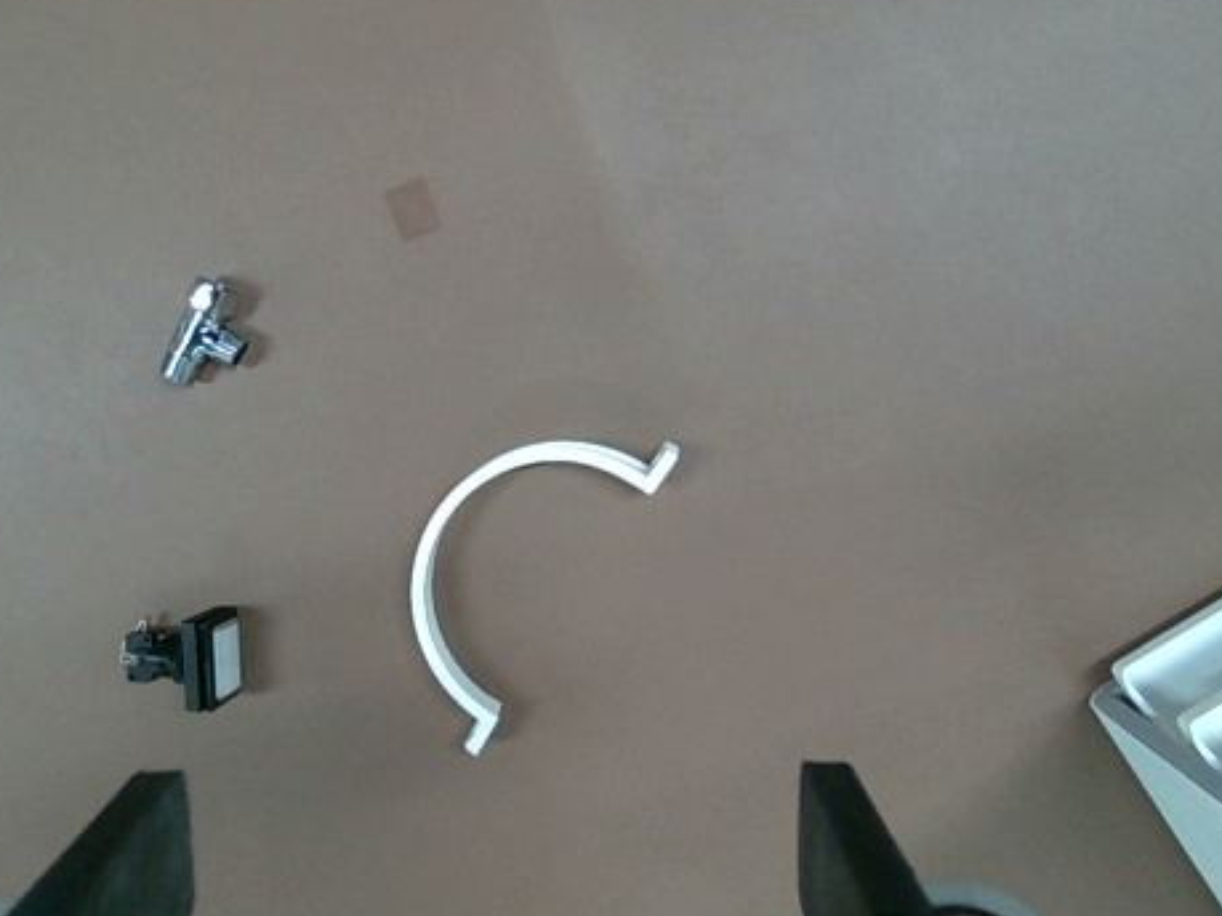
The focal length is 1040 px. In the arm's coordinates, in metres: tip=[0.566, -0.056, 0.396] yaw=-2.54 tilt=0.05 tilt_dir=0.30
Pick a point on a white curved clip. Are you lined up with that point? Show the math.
White curved clip: pixel (618, 464)
Spot straight below the gripper: (579, 460)
Gap right in the picture ≈ 0.021 m
Gap up in the picture ≈ -0.003 m
Picture right, in the arm's axes = (cos(yaw), sin(yaw)) = (cos(-2.54), sin(-2.54)) = (-0.824, -0.566)
Picture up, in the arm's axes = (-sin(yaw), cos(yaw)) = (0.566, -0.824)
Move = gap right * picture right + gap up * picture up = 0.021 * (-0.824, -0.566) + (-0.003) * (0.566, -0.824) = (-0.019, -0.009) m
New position = tip + move = (0.566, -0.056) + (-0.019, -0.009) = (0.547, -0.065) m
Distance to move = sqrt((-0.019)^2 + (-0.009)^2) = 0.021 m
Lined up (within 0.02 m)? 0.021 >= 0.02, so no
